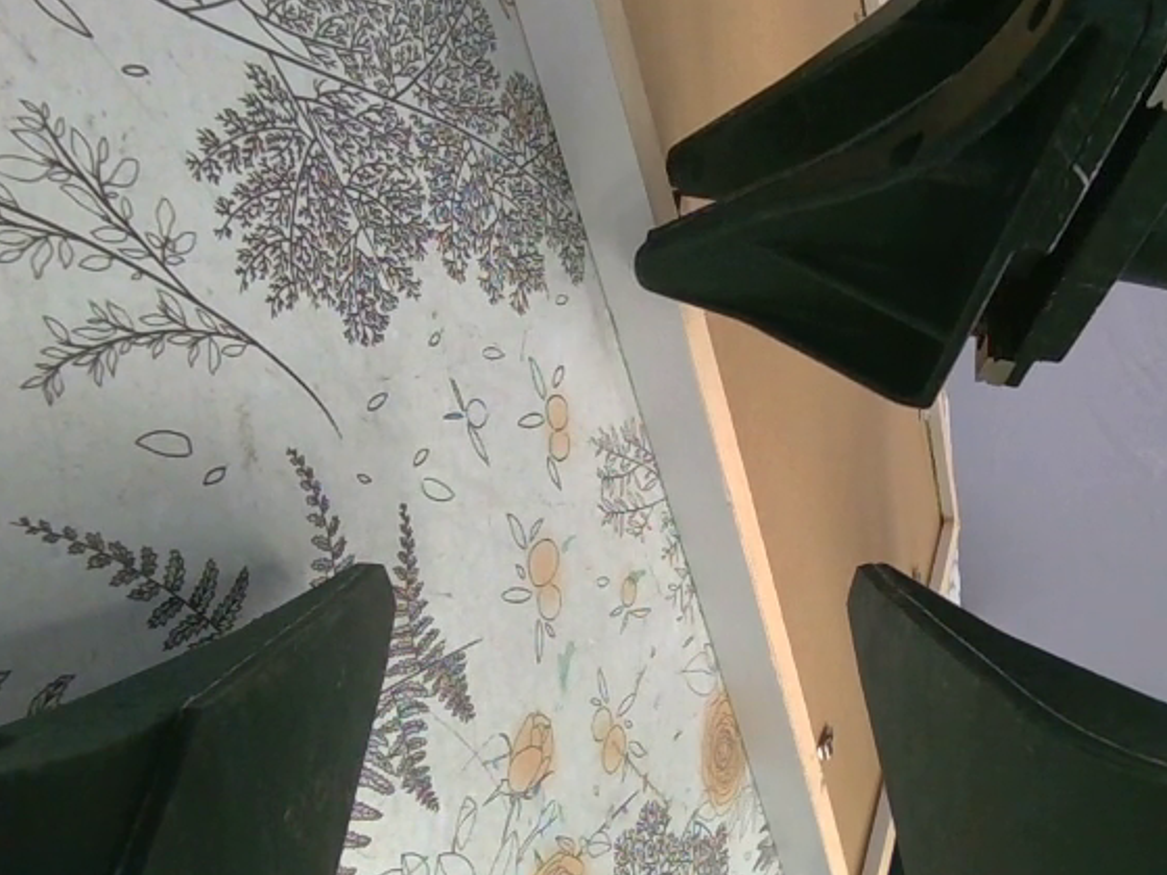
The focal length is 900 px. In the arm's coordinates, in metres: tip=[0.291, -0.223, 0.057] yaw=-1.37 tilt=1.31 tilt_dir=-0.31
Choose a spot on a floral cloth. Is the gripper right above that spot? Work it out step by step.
Floral cloth: pixel (180, 335)
Going straight down, the gripper lands at: (403, 573)
Gap right in the picture ≈ -0.050 m
Gap up in the picture ≈ 0.035 m
Picture right, in the arm's axes = (cos(yaw), sin(yaw)) = (cos(-1.37), sin(-1.37)) = (0.199, -0.980)
Picture up, in the arm's axes = (-sin(yaw), cos(yaw)) = (0.980, 0.199)
Move = gap right * picture right + gap up * picture up = -0.050 * (0.199, -0.980) + 0.035 * (0.980, 0.199) = (0.024, 0.056) m
Target = tip + move = (0.291, -0.223) + (0.024, 0.056) = (0.315, -0.167) m
Length of the move = sqrt(0.024^2 + 0.056^2) = 0.061 m
Lined up (within 0.02 m)? 0.061 >= 0.02, so no
